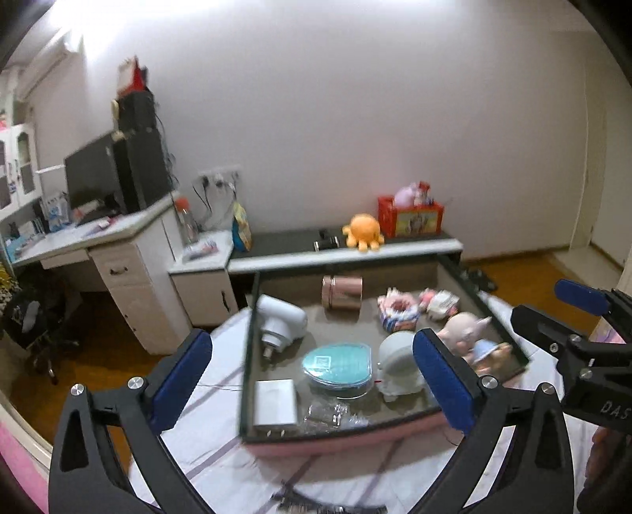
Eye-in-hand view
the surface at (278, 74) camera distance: 937 mm.
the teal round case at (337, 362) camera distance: 220 mm.
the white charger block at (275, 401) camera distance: 196 mm.
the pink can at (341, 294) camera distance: 309 mm.
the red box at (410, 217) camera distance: 1147 mm.
